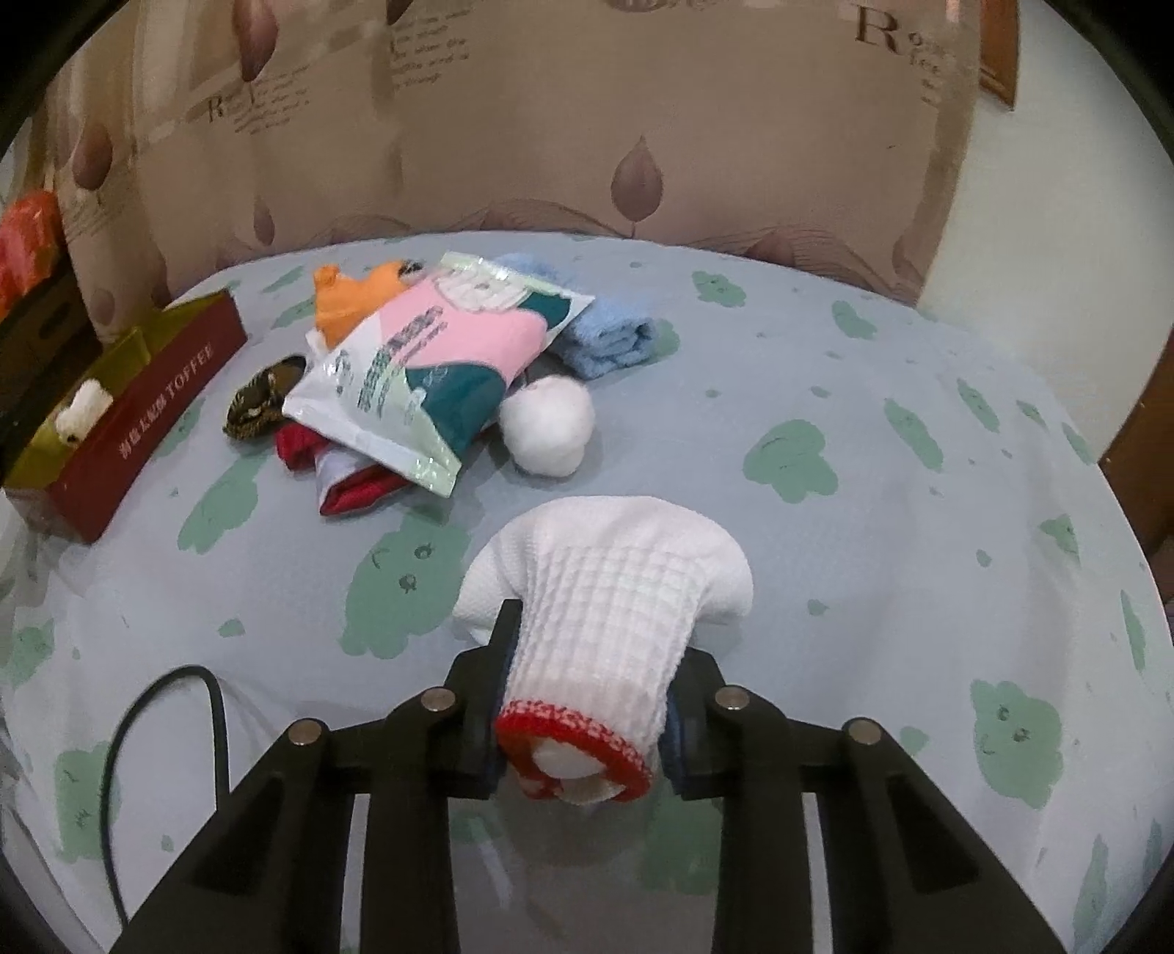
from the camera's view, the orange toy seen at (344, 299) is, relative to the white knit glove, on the left.
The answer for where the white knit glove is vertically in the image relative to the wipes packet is down.
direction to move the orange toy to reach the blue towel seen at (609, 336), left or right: right
